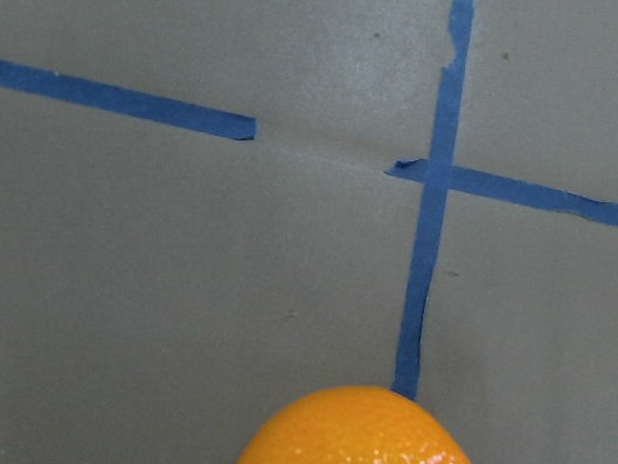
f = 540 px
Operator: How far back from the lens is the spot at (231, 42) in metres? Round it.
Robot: 0.21
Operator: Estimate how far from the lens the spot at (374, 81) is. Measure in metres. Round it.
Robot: 0.22
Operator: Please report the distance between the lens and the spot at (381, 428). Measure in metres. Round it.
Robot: 0.15
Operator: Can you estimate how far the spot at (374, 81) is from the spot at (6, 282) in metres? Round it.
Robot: 0.15
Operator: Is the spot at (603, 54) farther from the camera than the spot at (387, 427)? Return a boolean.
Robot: True
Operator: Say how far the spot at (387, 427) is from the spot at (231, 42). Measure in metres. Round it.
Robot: 0.15
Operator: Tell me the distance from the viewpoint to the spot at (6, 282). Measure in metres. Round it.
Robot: 0.18
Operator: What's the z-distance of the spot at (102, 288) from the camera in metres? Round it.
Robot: 0.19
